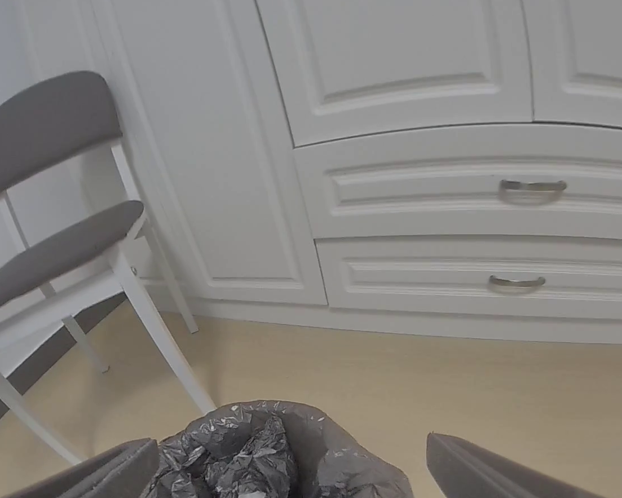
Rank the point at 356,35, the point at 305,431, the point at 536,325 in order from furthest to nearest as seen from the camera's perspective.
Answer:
the point at 536,325 > the point at 356,35 > the point at 305,431

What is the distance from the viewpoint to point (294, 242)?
63.8 centimetres

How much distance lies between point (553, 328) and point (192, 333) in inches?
37.73

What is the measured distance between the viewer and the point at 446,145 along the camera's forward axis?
43.7 cm

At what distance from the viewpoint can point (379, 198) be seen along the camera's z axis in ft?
1.706

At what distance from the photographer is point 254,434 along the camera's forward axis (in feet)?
0.905

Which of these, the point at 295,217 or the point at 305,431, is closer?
the point at 305,431

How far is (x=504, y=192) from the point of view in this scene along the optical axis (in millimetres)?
432

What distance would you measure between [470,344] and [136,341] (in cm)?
99.2

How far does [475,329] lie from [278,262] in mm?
471

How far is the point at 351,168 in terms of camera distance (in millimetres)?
512

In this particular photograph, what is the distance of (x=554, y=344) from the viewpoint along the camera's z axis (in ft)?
1.717

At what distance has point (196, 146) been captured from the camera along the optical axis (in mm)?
603

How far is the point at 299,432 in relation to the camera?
25.7 cm

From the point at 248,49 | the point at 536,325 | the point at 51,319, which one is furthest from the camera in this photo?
the point at 536,325

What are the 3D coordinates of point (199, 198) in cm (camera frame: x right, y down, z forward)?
(-26.0, -12.5, 66.9)

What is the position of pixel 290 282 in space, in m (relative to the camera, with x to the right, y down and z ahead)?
(-0.049, 0.080, 0.699)

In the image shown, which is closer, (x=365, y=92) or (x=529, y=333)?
(x=365, y=92)

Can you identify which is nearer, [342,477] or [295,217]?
[342,477]

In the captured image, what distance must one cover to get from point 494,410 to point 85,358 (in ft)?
3.968

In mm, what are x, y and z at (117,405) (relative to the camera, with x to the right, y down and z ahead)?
(-512, 398, 600)

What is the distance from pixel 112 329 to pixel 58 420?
1.419ft

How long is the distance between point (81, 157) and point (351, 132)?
0.801 meters
